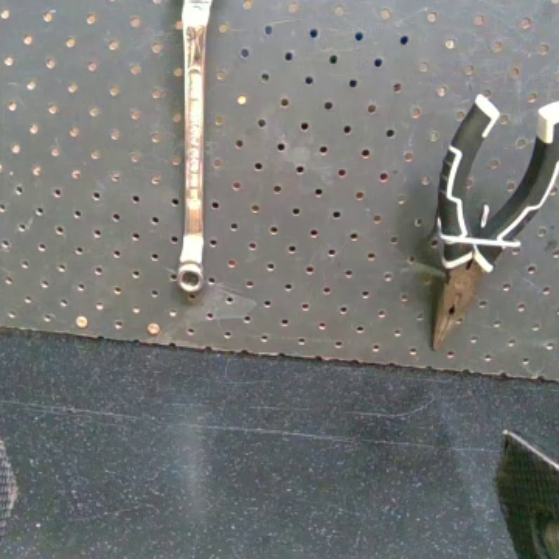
Horizontally speaking, is the slim silver wrench located at (x=193, y=118) right of the tool tip? Reply YES or NO. NO
What's the horizontal offset of the pliers located at (x=475, y=241) from the tool tip in this view? right by 11.9 cm
For this image, determine the depth of the pliers located at (x=475, y=241). 28.3 cm
How far away from the viewer does the slim silver wrench located at (x=193, y=118) sit? 29.8 cm
